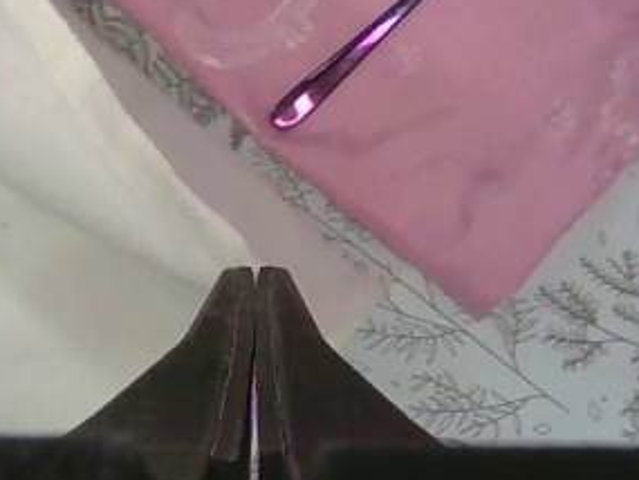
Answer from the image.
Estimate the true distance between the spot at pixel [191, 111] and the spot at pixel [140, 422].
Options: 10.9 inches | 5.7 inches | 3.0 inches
10.9 inches
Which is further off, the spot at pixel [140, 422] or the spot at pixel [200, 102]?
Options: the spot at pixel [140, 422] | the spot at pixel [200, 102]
the spot at pixel [200, 102]
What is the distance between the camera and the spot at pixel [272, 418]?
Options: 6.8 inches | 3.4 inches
3.4 inches
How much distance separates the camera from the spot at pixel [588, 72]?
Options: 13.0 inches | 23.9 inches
13.0 inches
